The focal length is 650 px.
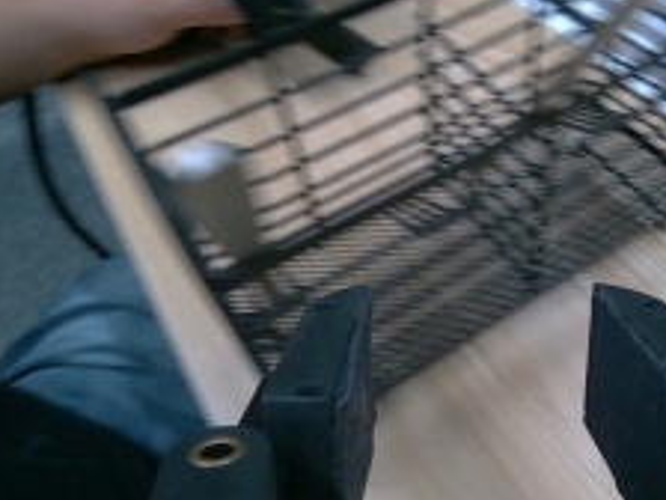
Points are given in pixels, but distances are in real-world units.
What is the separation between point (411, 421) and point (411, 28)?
268 millimetres

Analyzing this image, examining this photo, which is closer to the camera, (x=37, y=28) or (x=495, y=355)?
(x=495, y=355)

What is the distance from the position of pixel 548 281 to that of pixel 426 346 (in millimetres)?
65

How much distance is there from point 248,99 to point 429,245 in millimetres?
161

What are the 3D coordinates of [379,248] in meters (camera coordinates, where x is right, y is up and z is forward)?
(0.023, 0.001, 0.313)

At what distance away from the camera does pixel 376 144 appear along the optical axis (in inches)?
14.08

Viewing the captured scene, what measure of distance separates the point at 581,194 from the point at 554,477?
0.14 m

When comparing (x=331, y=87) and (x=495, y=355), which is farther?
(x=331, y=87)

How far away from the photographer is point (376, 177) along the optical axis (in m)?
0.34

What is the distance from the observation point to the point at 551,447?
239 millimetres

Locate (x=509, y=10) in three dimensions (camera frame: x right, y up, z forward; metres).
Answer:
(0.115, 0.154, 0.414)

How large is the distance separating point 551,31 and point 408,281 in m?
0.20

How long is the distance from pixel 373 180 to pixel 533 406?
0.15m

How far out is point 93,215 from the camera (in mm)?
1344

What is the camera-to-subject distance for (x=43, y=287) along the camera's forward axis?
1.30 meters

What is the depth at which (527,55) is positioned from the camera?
37.4 centimetres

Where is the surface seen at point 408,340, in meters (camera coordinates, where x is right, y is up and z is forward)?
(0.034, -0.040, 0.280)

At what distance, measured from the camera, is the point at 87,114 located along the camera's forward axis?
42.4 centimetres

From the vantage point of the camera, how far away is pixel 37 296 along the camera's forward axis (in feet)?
4.22

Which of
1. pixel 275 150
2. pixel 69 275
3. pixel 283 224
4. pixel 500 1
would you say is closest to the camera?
pixel 283 224

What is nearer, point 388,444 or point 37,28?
point 388,444

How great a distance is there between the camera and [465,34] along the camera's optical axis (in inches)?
15.98

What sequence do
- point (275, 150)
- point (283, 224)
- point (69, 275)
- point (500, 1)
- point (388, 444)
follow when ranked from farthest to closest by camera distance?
point (69, 275) > point (500, 1) > point (275, 150) > point (283, 224) > point (388, 444)
